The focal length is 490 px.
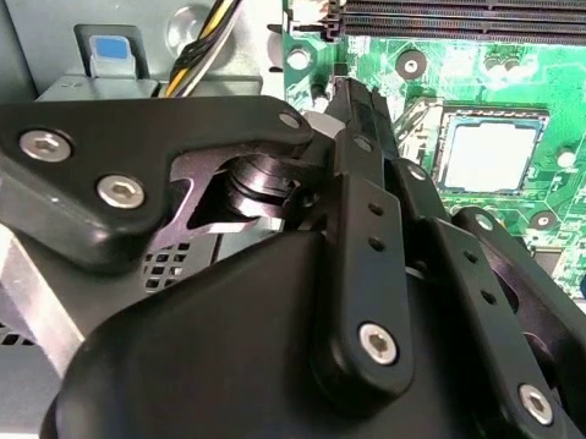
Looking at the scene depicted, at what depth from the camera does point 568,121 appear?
0.19 m

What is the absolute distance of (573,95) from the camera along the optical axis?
0.613 ft

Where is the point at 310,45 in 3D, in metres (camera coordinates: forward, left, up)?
(0.182, -0.007, 0.066)

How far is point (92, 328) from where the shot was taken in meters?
0.07

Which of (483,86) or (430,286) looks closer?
(430,286)

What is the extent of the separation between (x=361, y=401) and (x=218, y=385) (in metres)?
0.02

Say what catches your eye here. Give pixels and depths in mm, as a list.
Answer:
- flat silver-grey square cpu (491, 153): 200 mm

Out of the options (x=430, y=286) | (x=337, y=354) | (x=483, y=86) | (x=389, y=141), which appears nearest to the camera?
(x=337, y=354)

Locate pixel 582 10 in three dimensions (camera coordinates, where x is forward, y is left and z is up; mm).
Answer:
(162, -102, 74)

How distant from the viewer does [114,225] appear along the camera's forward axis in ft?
0.23

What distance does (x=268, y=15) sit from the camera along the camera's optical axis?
185mm

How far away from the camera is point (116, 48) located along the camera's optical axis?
19.7cm

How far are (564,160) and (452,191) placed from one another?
4.9 cm

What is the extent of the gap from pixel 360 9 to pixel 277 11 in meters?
0.03

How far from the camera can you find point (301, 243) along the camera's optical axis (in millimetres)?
91

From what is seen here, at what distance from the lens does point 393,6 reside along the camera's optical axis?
0.17 meters

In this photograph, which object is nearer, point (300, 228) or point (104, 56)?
point (300, 228)

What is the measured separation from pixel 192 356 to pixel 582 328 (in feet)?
0.28
